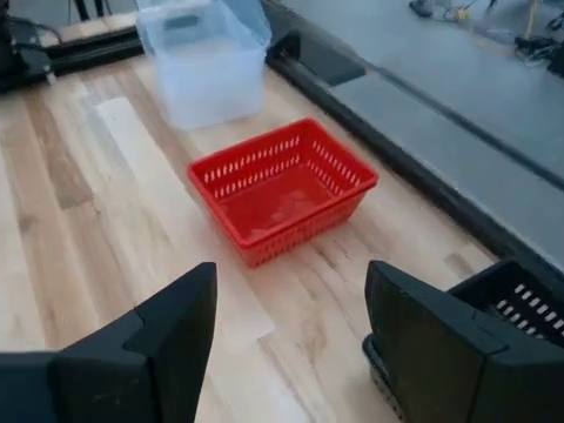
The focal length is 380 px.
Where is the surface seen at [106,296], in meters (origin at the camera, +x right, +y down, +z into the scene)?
(-0.162, 0.078, 0.340)

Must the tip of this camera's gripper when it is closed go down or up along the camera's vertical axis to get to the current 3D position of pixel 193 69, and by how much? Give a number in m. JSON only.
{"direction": "up", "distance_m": 0.191}

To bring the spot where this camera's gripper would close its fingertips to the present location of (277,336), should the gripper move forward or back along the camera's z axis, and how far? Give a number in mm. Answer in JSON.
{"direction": "forward", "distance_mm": 216}

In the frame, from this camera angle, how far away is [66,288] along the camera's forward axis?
34.3 centimetres

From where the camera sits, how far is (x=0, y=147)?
0.471m

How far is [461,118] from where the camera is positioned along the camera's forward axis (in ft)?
6.825

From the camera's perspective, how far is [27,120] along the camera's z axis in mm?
511

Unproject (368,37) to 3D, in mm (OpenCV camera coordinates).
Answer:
(594, -1212, 2712)

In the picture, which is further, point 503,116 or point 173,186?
point 503,116

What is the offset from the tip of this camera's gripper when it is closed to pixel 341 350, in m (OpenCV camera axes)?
(0.045, 0.096, 0.211)

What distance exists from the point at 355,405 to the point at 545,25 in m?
3.389

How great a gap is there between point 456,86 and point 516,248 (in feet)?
7.273

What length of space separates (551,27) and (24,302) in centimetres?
344.9

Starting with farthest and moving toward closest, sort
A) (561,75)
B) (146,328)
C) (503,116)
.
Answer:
(561,75)
(503,116)
(146,328)

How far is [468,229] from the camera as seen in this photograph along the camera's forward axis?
410 millimetres

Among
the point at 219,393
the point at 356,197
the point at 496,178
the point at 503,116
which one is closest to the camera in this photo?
the point at 219,393

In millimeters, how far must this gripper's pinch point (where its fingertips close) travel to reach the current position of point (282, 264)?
266

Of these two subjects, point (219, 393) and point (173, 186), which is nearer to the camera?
point (219, 393)

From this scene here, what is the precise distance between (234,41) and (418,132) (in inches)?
62.26

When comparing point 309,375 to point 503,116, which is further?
point 503,116

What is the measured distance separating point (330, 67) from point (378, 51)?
0.407 meters

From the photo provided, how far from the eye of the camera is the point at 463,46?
2.643m

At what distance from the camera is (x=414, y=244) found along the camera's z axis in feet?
1.302

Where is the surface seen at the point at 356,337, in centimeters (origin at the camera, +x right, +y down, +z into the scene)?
(6.3, 10.8, 32.8)

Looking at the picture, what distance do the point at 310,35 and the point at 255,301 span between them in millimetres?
2715

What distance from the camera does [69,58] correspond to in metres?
0.601

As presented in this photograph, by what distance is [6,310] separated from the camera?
325 mm
